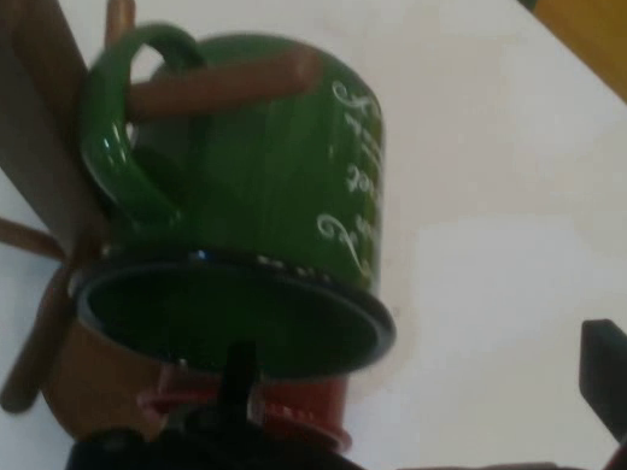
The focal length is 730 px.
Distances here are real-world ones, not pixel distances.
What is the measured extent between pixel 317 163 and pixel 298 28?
1.131 ft

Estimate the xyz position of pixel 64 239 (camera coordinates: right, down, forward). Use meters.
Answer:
(-0.083, 0.001, 0.240)

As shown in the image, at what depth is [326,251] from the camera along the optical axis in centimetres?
18.2

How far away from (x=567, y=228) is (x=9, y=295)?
0.347 metres

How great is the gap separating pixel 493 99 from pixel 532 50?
0.167ft

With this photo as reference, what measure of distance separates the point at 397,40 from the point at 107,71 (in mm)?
369

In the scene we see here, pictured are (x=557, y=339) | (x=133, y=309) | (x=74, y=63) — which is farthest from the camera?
(x=557, y=339)

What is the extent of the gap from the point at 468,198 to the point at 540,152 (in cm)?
6.1

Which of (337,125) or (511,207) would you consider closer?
(337,125)

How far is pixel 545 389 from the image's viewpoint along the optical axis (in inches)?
17.21

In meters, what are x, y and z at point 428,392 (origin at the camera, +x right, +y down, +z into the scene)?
(0.067, 0.092, 0.432)

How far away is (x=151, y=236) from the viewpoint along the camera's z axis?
178 mm

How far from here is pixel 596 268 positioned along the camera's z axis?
0.464 meters

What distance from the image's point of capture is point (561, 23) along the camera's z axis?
909 mm

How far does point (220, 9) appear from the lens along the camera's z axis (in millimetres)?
513

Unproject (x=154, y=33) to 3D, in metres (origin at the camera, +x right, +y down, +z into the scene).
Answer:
(-0.041, -0.052, 0.187)

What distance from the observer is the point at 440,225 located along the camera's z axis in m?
0.467

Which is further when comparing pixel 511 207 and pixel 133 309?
pixel 511 207

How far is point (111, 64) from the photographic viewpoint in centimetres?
17.5

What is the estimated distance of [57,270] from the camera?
0.430 m

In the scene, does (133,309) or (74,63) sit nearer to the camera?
(74,63)

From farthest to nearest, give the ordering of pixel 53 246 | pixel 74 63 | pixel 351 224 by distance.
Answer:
pixel 53 246 → pixel 351 224 → pixel 74 63

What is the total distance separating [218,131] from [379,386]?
0.275 metres
